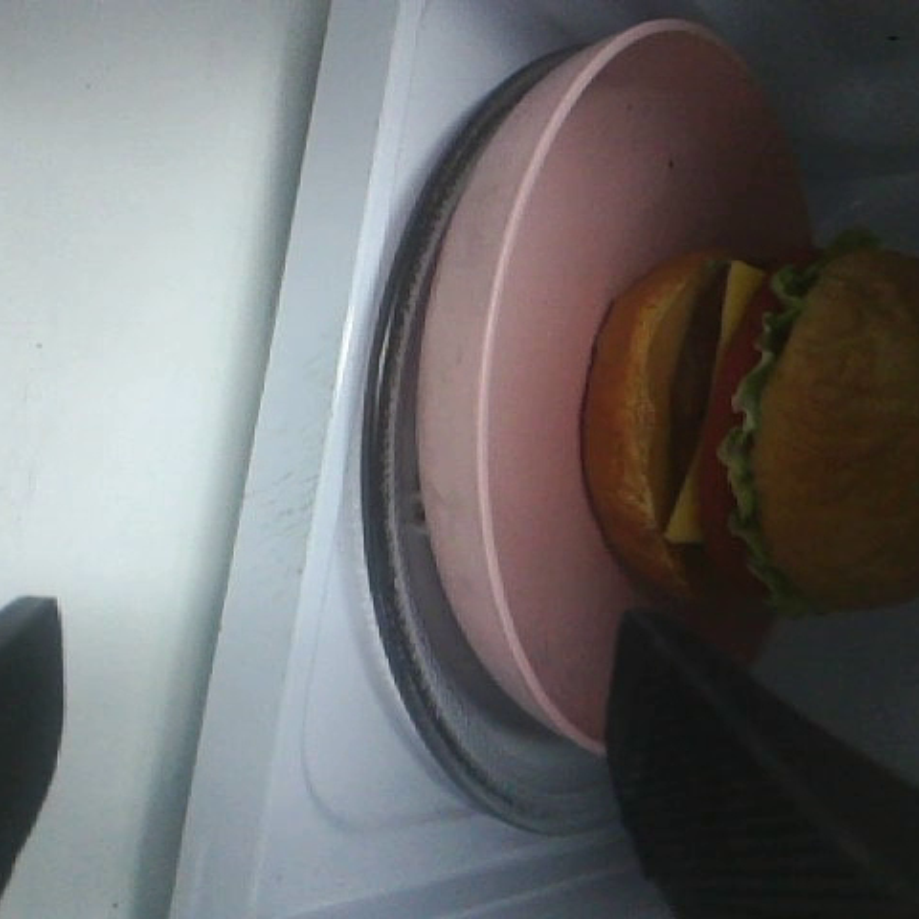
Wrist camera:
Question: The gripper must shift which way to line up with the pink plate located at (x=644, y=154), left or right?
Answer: right

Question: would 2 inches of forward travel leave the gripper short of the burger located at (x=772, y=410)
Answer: yes

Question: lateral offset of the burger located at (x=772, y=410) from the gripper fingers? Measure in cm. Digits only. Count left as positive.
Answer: -10.9

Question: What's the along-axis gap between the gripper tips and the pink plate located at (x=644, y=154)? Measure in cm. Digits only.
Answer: 20.3

